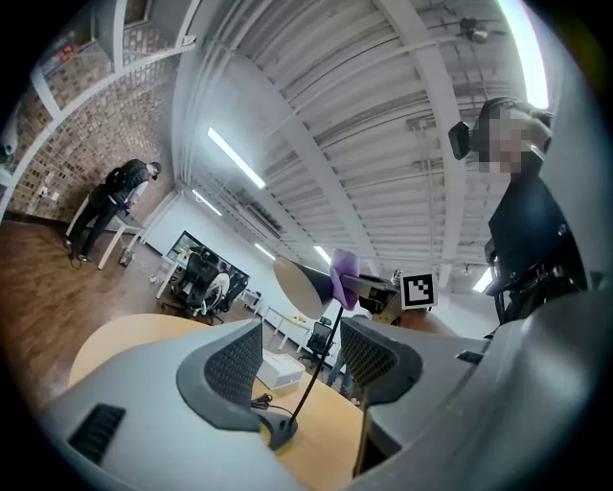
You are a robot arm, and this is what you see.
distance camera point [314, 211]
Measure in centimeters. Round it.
It's 307 cm away.

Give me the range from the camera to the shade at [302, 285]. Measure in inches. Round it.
Estimated at 10 in.

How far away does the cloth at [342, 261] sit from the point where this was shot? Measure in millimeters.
That's 329 mm.

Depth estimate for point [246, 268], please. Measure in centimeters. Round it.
519 cm.

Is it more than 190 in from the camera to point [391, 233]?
No

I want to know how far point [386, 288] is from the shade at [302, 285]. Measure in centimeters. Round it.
They're about 16 cm apart.

